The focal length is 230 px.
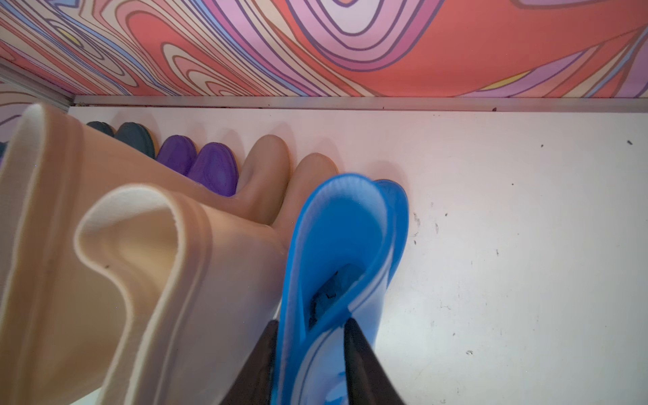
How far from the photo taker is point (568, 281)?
266mm

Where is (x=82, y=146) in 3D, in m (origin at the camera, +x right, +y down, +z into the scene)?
(-0.143, -0.032, 0.140)

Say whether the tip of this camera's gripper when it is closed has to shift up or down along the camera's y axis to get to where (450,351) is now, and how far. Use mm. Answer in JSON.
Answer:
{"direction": "down", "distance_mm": 125}

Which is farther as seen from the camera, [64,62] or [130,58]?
[64,62]

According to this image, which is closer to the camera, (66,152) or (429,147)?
(66,152)

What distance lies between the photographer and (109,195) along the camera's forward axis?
100 mm

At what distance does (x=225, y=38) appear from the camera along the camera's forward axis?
33.4cm

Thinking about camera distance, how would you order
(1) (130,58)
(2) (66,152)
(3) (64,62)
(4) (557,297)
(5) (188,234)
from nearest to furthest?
(5) (188,234) < (2) (66,152) < (4) (557,297) < (1) (130,58) < (3) (64,62)

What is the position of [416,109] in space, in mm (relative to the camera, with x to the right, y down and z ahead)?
(162, -135, 353)

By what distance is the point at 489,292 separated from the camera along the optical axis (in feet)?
0.933

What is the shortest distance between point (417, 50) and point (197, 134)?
1.302 feet

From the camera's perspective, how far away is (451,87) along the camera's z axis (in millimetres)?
333

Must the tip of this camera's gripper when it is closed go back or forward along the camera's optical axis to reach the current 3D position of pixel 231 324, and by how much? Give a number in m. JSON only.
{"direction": "forward", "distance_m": 0.037}

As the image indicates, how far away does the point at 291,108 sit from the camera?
16.30 inches

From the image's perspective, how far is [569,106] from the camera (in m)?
0.304

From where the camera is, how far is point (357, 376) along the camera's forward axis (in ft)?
0.221

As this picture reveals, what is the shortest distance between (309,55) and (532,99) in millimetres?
323

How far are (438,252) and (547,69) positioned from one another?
0.822 feet

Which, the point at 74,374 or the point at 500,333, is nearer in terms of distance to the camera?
the point at 74,374

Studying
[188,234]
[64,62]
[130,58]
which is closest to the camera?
[188,234]

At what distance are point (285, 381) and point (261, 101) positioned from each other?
446 millimetres

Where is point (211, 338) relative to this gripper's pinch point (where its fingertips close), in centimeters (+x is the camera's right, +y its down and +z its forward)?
(-5.3, 1.6, 2.3)

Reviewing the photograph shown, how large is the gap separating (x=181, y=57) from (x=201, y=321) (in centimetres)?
43.3

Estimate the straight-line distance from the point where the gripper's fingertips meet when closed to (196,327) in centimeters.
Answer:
5.6

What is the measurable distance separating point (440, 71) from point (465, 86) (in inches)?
1.92

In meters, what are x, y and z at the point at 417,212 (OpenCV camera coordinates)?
(0.149, 0.013, 0.320)

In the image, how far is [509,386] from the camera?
26.6 centimetres
